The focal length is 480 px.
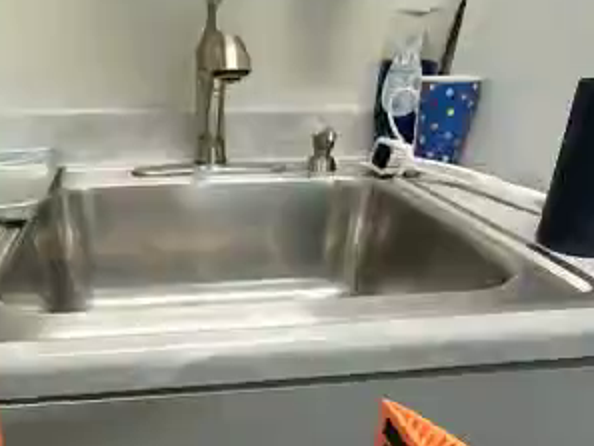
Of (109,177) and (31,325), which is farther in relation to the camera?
(109,177)

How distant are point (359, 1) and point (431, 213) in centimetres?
42.6

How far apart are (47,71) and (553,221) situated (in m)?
0.76

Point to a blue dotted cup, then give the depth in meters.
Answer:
[447,119], 0.851 meters

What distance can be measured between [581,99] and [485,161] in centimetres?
29.1

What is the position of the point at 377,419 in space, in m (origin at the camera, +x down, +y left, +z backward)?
(0.173, -0.071, -0.426)

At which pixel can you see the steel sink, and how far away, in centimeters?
[217,241], 80.6 centimeters

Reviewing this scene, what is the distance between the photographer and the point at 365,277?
84.4 centimetres

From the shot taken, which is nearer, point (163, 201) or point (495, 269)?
point (495, 269)

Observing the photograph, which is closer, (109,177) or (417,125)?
(109,177)

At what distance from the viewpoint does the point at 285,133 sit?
938 millimetres

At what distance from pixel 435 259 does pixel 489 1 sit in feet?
1.41

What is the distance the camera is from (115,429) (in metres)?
0.35

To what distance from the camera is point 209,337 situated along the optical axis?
368 millimetres

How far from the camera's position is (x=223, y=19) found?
0.87m

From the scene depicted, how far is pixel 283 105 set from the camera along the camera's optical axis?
0.94 m

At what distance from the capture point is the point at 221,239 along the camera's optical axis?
807 millimetres

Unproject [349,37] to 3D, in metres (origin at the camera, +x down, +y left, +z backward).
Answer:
(-0.316, -0.079, -0.944)

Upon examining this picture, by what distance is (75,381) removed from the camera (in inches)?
12.71
